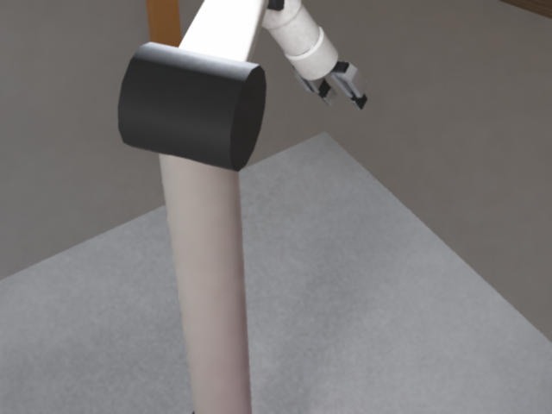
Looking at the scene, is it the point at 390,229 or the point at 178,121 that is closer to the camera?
the point at 178,121

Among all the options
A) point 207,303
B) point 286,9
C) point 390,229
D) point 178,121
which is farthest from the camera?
point 390,229

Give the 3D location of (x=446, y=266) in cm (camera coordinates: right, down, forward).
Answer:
(27.4, 9.5, 154.7)

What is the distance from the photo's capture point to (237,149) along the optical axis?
0.71 m

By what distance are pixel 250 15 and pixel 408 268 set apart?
745mm

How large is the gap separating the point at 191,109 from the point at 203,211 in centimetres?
11.0

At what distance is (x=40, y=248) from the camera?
2557 mm

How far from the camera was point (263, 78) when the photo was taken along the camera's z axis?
729 mm

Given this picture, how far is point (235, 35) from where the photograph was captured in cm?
81.1

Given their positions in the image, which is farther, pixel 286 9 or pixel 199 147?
pixel 286 9

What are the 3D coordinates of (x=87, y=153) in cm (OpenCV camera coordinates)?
(-55.1, -15.5, 281.6)

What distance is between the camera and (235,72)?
691 mm

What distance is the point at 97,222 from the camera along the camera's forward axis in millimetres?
2623

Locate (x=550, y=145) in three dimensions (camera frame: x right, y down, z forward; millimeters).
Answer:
(811, -182, 2841)

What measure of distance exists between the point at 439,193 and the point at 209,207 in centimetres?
200.4

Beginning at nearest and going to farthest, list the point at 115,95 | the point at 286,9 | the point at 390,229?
the point at 286,9 → the point at 390,229 → the point at 115,95

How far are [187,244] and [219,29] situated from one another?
0.18m

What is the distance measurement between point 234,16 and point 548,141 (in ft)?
7.13

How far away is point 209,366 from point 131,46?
2.39 meters

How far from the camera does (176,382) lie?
1393 mm

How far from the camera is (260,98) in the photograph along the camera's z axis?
2.410 ft

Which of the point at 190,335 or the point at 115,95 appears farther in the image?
the point at 115,95

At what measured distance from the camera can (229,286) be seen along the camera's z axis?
84.7 centimetres
